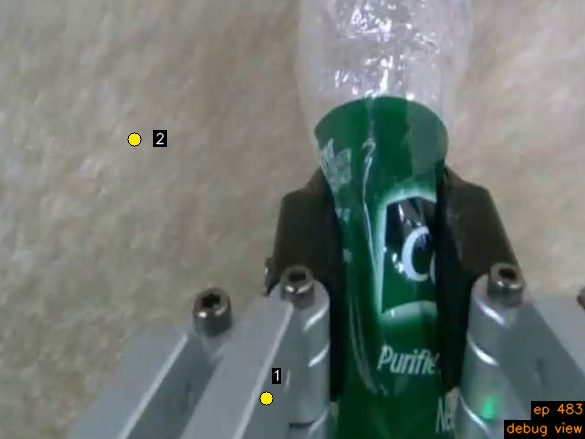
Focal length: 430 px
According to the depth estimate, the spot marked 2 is 17 centimeters from the camera.
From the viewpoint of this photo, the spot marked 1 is 7 centimeters away.
